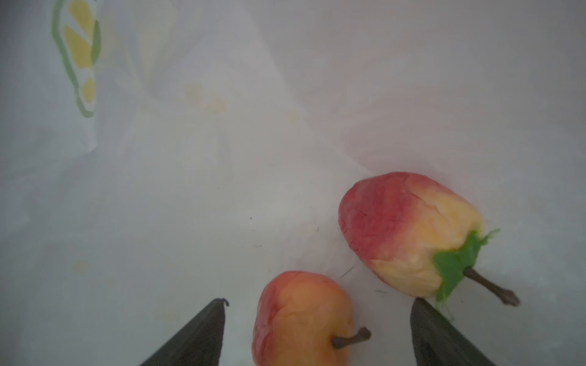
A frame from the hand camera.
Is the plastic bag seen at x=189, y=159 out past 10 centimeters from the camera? yep
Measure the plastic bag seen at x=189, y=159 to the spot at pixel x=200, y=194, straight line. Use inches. They're about 2.1 inches apart.
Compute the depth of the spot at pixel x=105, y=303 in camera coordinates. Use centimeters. Maybe 23.6 centimeters.
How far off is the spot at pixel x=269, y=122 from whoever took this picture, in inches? It's roughly 8.3 inches from the lens.
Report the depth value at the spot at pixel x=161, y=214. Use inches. The depth is 9.6 inches.
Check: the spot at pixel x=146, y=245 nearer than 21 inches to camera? yep
